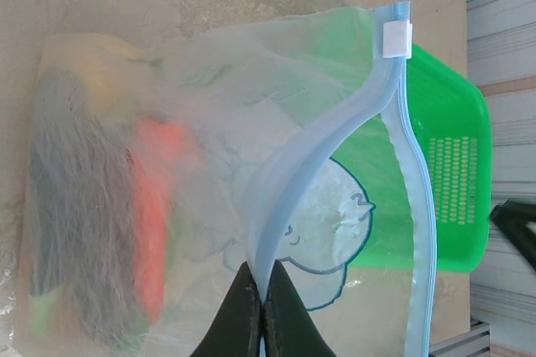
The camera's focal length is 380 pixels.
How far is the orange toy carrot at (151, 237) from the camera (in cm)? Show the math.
Actual size ≈ 16.2 cm
Edge pixels: (141, 303), (169, 122)
Size in pixels = sqrt((169 - 141)^2 + (303 - 122)^2) = 183 px
Depth = focal length * actual size / size in pixels = 380 * 16.2 / 183 = 33.6 cm
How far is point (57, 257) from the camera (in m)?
0.29
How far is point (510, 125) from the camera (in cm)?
74.2
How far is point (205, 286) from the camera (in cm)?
36.5
